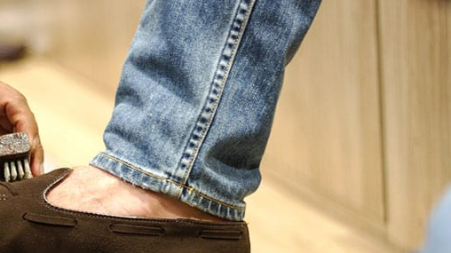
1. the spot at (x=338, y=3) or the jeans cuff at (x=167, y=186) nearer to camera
the jeans cuff at (x=167, y=186)
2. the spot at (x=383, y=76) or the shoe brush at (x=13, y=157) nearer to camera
the shoe brush at (x=13, y=157)
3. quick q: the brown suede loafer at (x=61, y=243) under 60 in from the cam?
yep
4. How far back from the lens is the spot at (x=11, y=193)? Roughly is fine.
about 95 cm
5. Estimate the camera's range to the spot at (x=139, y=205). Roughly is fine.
about 93 cm
